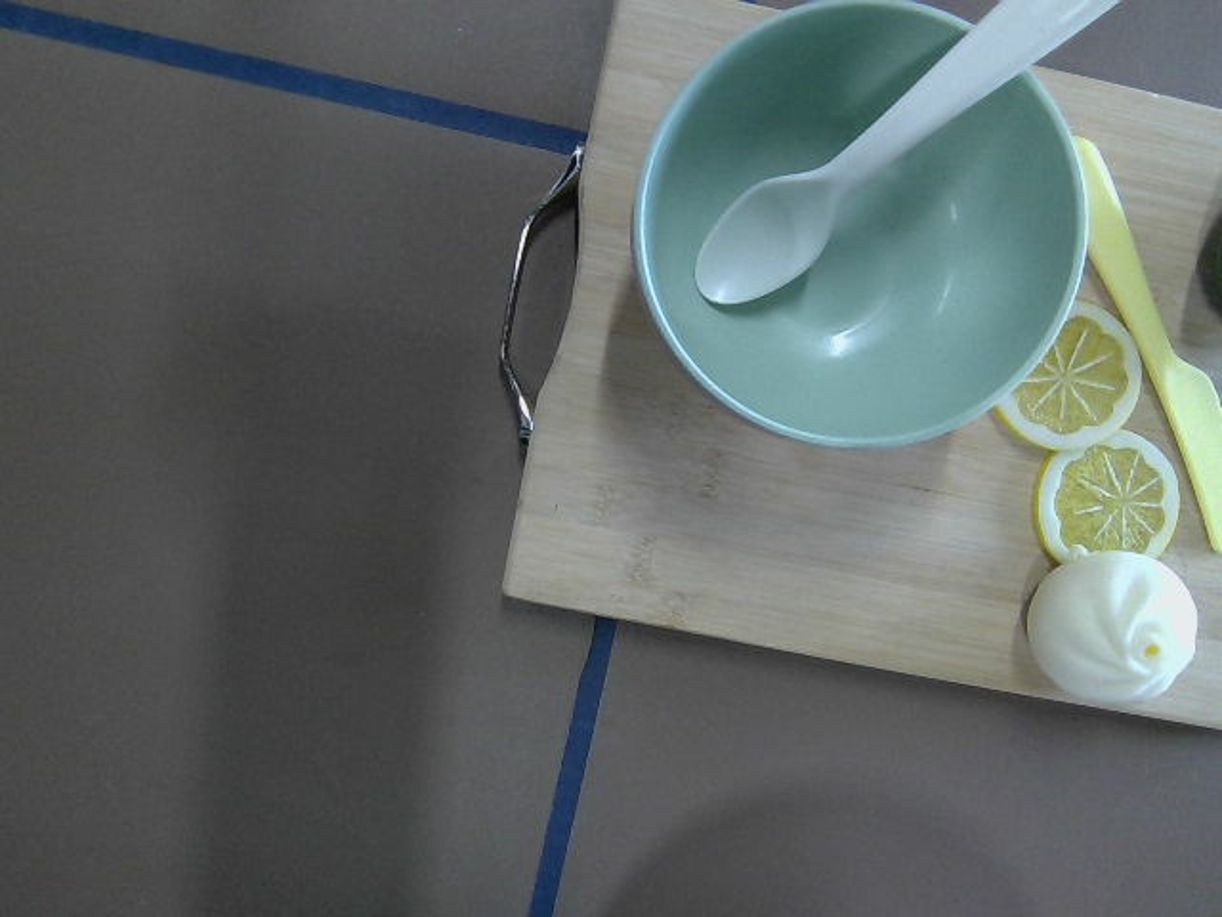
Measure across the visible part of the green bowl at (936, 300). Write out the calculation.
Real size ~ 13.5 cm
Edge pixels: (684, 87), (1036, 363)
Size in the image = sqrt((1036 - 684)**2 + (363 - 87)**2) = 447 px
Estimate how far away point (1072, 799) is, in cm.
36.6
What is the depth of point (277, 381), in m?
0.34
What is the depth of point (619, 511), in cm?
34.0
